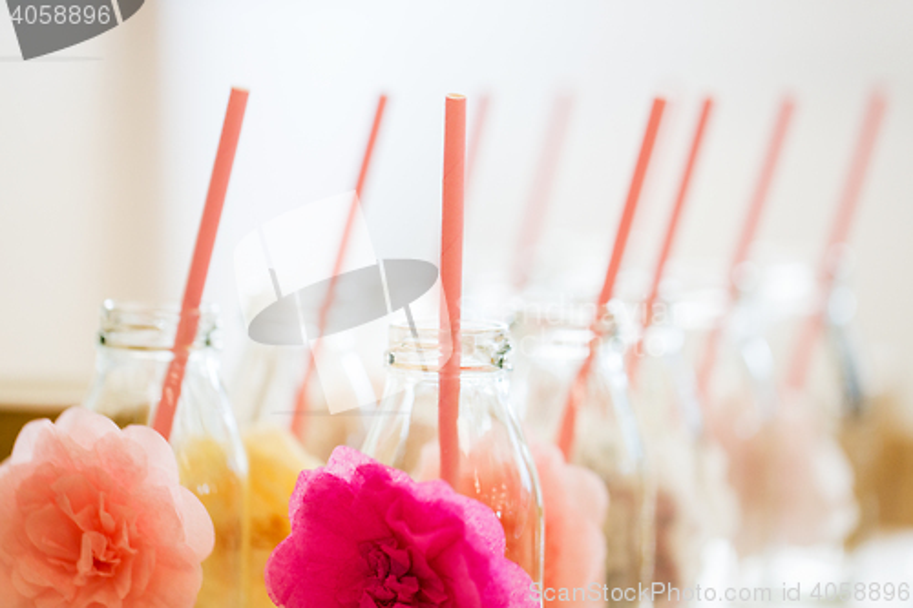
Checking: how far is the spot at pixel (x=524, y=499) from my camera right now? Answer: 456 mm.
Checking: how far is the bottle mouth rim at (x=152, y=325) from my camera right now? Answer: 494 mm.
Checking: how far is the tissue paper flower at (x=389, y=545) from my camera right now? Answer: 421 mm.
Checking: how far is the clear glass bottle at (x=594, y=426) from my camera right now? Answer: 560 mm.
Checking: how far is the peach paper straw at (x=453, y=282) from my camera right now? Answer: 456 mm.
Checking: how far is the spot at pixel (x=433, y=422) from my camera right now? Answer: 456 mm.
